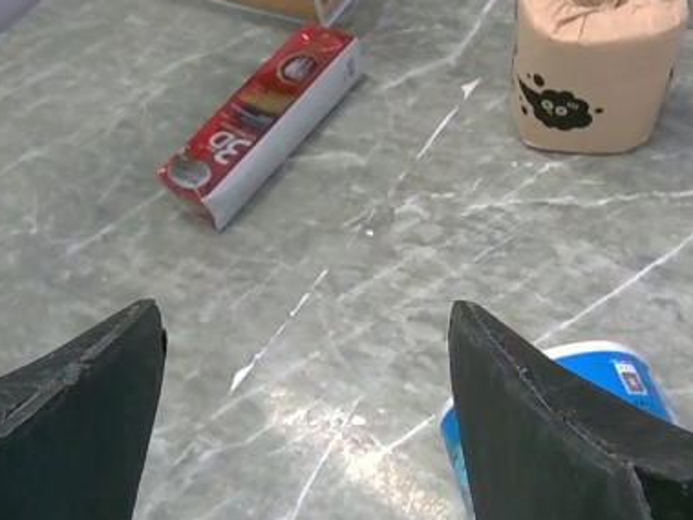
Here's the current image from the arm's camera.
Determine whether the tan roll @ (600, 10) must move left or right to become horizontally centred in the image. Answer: left
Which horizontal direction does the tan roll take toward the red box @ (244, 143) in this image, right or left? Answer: left
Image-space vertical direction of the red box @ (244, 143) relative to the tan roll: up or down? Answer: down
